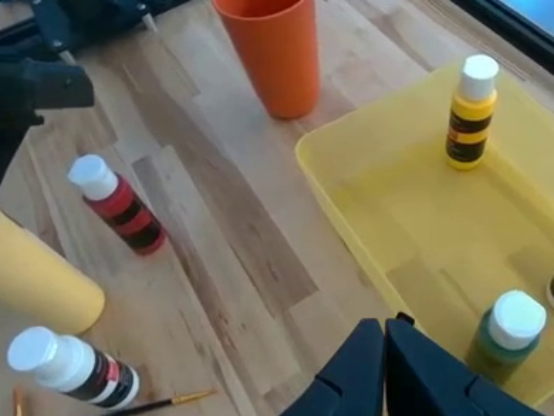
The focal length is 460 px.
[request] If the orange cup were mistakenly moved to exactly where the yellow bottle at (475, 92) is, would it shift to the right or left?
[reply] right
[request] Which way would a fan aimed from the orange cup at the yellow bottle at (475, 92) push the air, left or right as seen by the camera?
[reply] right
